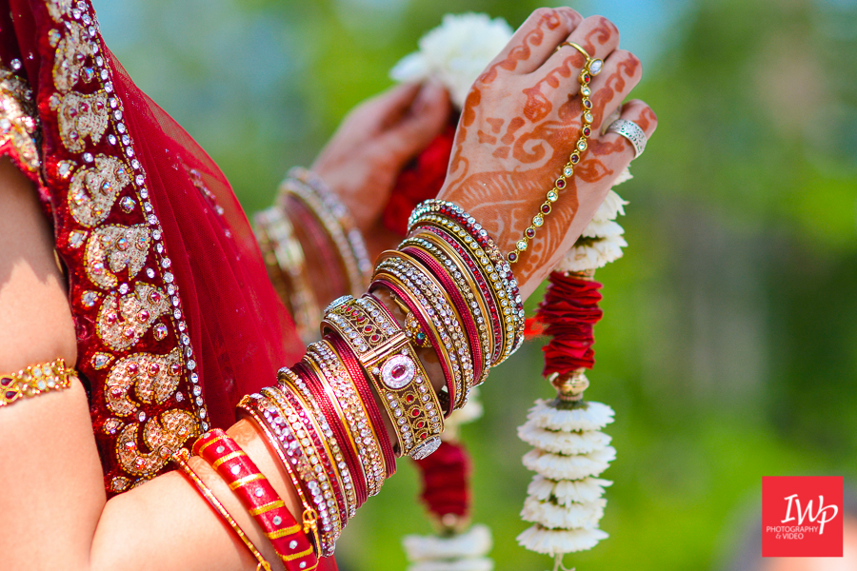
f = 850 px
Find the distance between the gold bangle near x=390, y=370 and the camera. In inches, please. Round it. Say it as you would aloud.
thirteen inches
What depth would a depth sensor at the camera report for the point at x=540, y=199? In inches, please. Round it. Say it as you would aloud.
fourteen inches
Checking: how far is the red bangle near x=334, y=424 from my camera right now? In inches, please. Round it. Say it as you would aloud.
twelve inches
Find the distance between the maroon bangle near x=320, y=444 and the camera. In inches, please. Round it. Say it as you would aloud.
twelve inches
